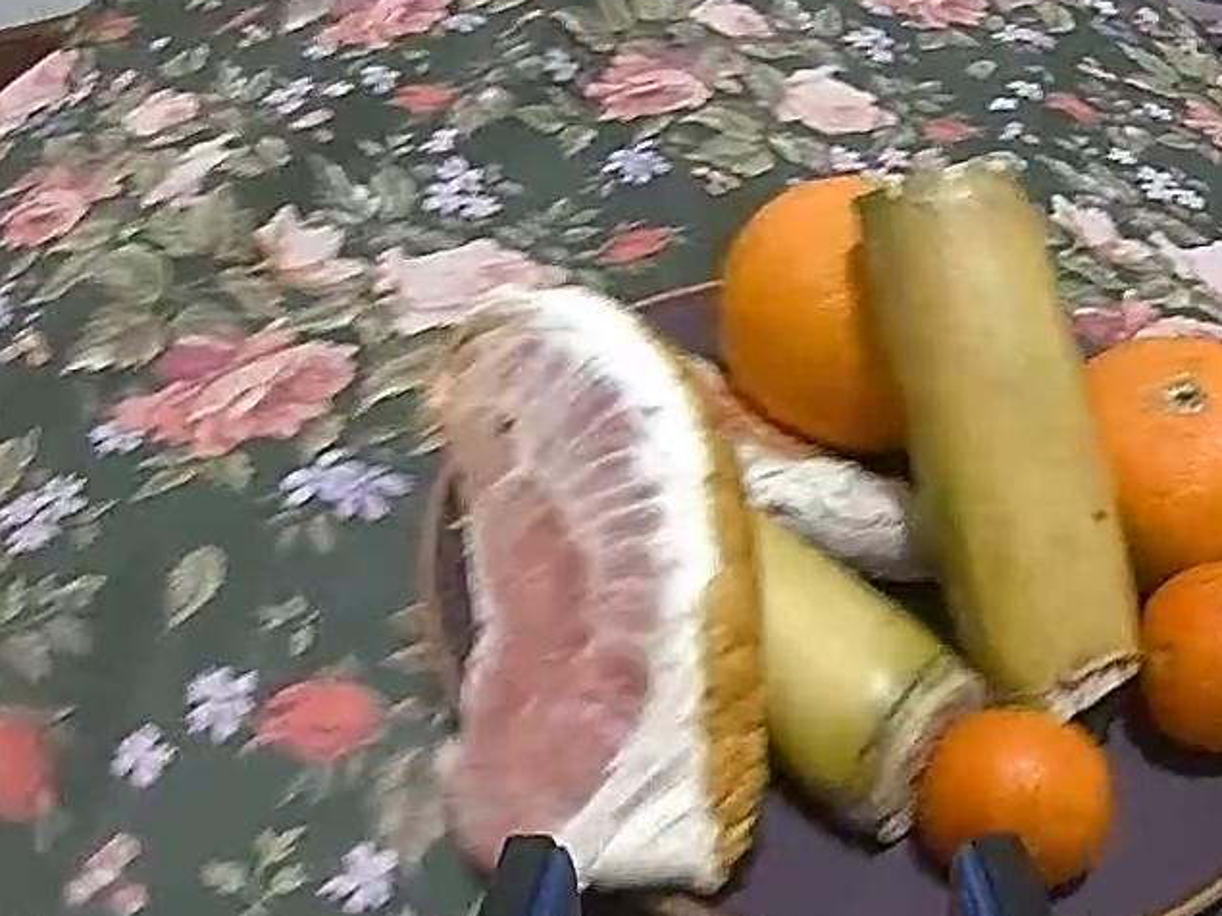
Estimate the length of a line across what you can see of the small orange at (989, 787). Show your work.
True span ≈ 3.3 cm
Opposite edges: (922, 774), (1111, 812)
Apparent span = sqrt((1111 - 922)^2 + (812 - 774)^2) = 193 px
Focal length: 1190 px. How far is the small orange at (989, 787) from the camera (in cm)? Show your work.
Depth = focal length * true span / apparent span = 1190 * 3.3 / 193 = 20.3 cm
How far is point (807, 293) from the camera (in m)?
0.248
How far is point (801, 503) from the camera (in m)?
0.239
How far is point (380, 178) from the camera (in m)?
0.366
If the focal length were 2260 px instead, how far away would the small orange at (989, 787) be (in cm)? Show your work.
Depth = focal length * true span / apparent span = 2260 * 3.3 / 193 = 38.6 cm
